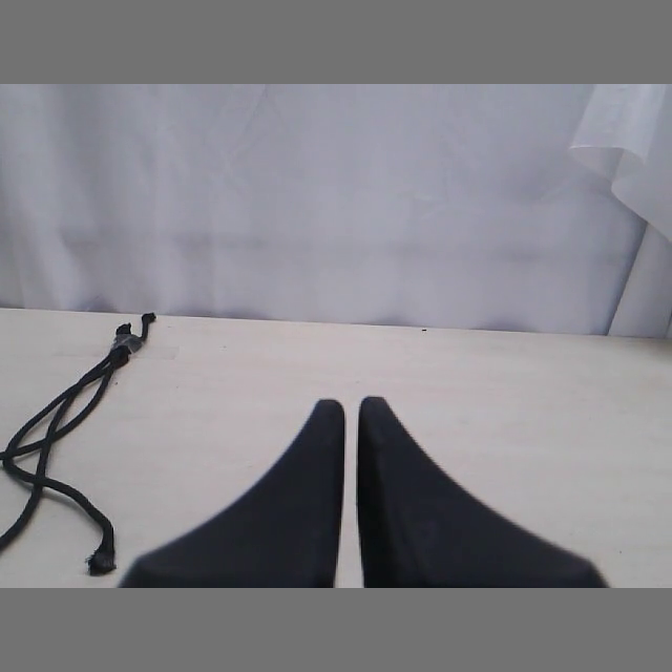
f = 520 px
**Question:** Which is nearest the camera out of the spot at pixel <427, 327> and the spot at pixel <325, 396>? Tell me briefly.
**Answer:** Closer: the spot at pixel <325, 396>

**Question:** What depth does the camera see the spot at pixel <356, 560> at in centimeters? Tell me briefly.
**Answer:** About 36.8 cm from the camera.

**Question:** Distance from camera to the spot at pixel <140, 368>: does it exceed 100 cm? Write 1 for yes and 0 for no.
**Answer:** 0

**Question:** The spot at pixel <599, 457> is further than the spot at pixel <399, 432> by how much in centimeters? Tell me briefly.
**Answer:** 39.4 cm more distance.

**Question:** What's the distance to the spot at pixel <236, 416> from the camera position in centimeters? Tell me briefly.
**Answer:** About 52.2 cm from the camera.

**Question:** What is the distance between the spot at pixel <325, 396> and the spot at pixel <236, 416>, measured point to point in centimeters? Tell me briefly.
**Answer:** Just about 9.9 cm.

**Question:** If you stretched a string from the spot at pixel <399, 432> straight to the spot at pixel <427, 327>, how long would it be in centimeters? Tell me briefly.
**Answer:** Around 67.1 cm, point to point.

